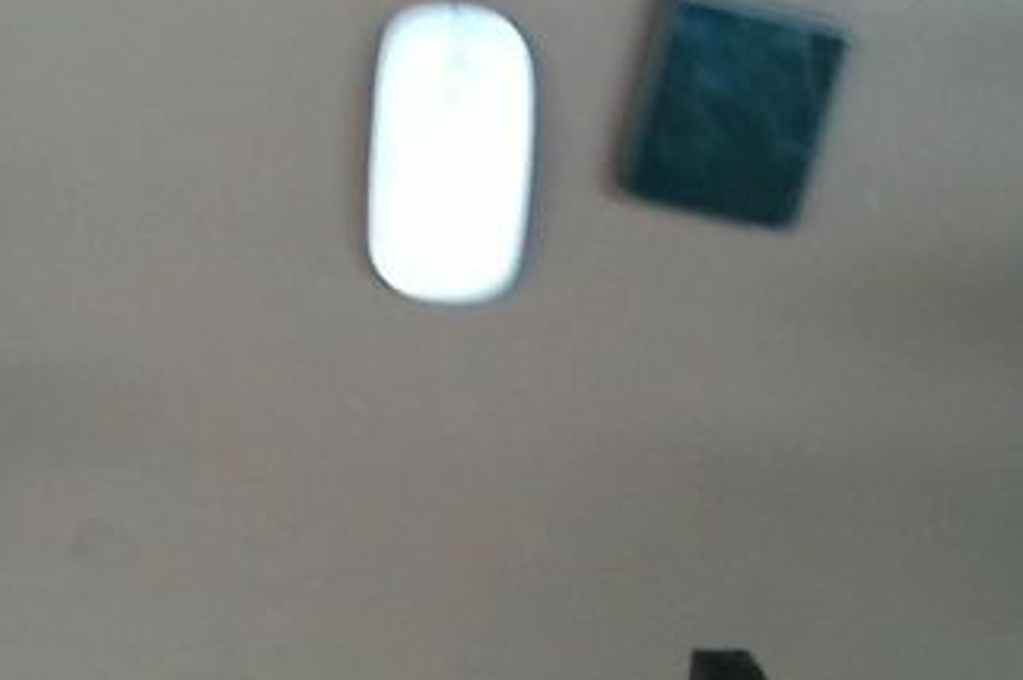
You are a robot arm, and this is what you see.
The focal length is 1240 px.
- If the mouse were nudged slightly leftward in the image, would it get farther sideways from the phone?
Options: no | yes
- yes
- In standard image pixel coordinates, would the check x(the phone) > x(the mouse) pass?
Options: yes | no
- yes
